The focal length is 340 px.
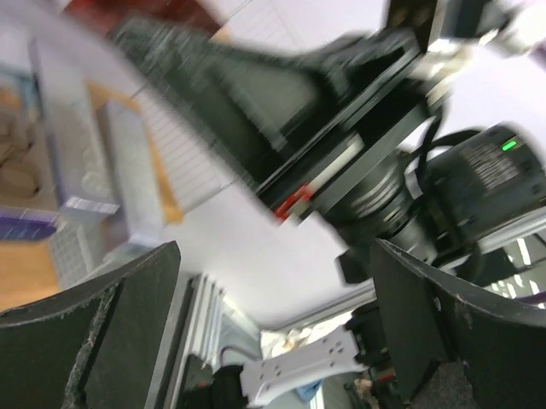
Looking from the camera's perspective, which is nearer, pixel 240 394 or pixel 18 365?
pixel 18 365

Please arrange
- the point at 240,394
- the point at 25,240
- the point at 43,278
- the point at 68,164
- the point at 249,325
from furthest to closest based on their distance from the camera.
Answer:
the point at 249,325
the point at 240,394
the point at 43,278
the point at 68,164
the point at 25,240

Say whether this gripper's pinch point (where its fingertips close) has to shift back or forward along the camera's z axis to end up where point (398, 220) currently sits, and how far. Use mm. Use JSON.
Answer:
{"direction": "forward", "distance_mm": 39}

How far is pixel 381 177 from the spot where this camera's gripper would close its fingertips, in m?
0.068

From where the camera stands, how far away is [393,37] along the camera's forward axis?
154mm

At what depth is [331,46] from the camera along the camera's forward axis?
0.567 ft

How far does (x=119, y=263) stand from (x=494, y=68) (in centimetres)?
65.6

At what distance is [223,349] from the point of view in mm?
751

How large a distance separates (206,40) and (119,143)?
23.2 cm

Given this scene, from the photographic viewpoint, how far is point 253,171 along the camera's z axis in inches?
5.84

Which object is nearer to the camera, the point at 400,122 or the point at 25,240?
the point at 400,122

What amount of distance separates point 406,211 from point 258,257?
2.095ft

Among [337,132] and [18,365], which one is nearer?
[18,365]

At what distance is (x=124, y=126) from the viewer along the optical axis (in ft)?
1.135

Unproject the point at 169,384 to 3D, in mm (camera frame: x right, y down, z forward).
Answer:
(-194, 320, 592)

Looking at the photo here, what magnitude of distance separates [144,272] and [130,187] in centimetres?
21.5

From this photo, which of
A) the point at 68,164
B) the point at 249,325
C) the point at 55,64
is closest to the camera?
the point at 68,164

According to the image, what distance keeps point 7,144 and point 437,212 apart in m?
0.279

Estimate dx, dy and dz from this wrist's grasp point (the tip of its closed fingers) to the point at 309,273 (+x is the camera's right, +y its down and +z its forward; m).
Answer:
(0.080, 0.154, 0.694)

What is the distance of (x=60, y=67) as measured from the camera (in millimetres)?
302

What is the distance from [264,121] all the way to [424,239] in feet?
0.416

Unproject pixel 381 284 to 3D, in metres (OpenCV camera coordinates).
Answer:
(0.041, 0.031, 0.133)

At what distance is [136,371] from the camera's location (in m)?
0.103

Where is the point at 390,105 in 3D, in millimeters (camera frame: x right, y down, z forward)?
(53, -47, 157)

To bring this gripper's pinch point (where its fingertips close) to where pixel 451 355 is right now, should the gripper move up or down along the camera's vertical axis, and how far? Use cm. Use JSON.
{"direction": "down", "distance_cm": 1.8}

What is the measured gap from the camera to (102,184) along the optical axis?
27.5 centimetres

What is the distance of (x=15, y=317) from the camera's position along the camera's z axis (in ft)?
0.220
